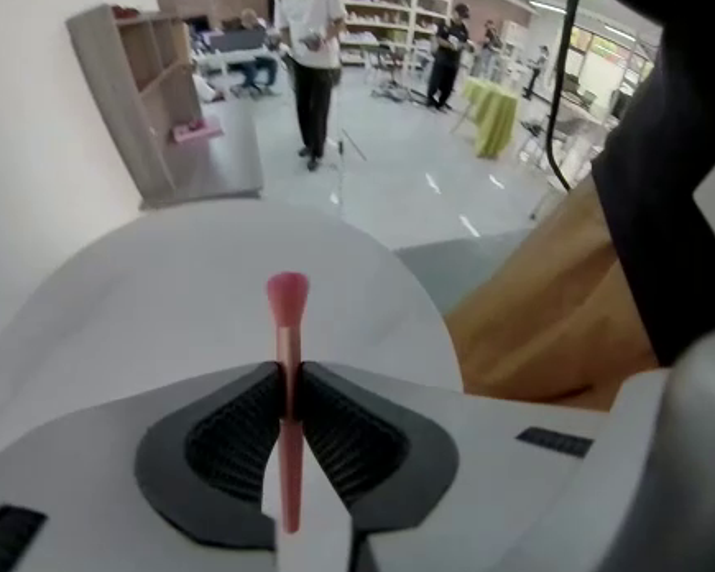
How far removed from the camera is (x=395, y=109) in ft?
8.923

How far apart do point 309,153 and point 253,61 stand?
6.545ft

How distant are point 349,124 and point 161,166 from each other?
91.59 inches

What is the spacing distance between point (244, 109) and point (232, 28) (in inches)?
107.72

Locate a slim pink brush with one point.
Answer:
(290, 454)

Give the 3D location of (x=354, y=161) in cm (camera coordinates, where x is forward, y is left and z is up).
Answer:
(200.3, -0.8, 106.9)

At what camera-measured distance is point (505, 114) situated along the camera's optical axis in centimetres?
201.2

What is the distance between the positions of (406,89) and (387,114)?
0.914m

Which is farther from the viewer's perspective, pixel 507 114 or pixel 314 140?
pixel 507 114

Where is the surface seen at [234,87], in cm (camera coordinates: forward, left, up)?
(252.7, 162.7, 282.9)

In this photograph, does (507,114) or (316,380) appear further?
(507,114)

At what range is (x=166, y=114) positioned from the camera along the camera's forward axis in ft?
2.463

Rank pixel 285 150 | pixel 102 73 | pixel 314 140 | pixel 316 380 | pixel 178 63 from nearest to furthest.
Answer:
pixel 316 380, pixel 102 73, pixel 178 63, pixel 314 140, pixel 285 150

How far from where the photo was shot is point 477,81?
2.009m

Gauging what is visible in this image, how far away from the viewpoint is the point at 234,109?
99.5 cm

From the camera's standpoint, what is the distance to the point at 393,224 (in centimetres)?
170.9

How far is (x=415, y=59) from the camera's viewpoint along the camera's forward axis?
3223mm

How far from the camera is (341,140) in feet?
7.058
